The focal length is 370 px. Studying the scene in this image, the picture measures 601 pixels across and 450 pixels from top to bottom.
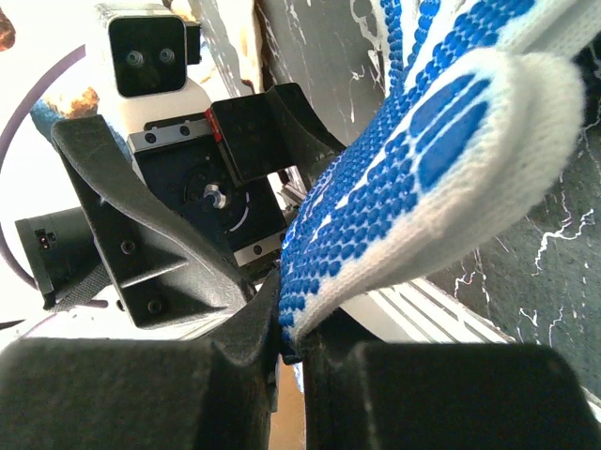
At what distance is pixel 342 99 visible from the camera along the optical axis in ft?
0.830

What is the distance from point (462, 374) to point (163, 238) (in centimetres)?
13.6

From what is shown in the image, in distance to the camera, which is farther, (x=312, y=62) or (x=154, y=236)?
(x=312, y=62)

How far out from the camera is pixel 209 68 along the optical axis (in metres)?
0.708

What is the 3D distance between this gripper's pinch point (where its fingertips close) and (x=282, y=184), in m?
0.434

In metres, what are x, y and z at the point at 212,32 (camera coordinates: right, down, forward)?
(-0.132, -0.294, 0.545)

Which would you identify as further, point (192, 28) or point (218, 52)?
point (218, 52)

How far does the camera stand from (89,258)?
23.2cm

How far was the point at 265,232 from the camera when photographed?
23.3cm

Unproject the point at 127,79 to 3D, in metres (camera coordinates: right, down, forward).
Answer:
(-0.094, -0.081, 0.198)

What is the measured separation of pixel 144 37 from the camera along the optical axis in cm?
19.0

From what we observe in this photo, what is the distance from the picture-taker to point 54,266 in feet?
0.724

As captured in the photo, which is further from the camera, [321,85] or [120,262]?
[321,85]

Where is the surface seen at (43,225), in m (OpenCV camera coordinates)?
(-0.158, -0.002, 0.223)

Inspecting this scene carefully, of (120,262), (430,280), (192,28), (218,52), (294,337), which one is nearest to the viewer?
(294,337)

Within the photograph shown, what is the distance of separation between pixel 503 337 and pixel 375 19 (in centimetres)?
18.5

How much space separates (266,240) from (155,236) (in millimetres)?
82

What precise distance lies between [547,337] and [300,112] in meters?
0.176

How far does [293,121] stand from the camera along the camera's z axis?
219 mm

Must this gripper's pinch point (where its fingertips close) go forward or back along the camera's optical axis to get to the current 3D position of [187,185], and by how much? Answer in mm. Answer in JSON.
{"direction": "forward", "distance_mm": 62}

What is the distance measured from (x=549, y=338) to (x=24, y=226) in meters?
0.292

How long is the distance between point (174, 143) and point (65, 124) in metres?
0.058

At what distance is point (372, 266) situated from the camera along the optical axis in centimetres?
6.6

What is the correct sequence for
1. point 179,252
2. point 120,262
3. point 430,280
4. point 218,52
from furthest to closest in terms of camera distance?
point 218,52 → point 430,280 → point 120,262 → point 179,252

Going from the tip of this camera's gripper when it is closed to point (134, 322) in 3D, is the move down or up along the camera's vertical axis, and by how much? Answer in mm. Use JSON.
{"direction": "down", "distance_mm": 22}

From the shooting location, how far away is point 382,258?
0.065 metres

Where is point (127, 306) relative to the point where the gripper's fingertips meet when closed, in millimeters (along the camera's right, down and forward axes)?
(-75, 15, 14)
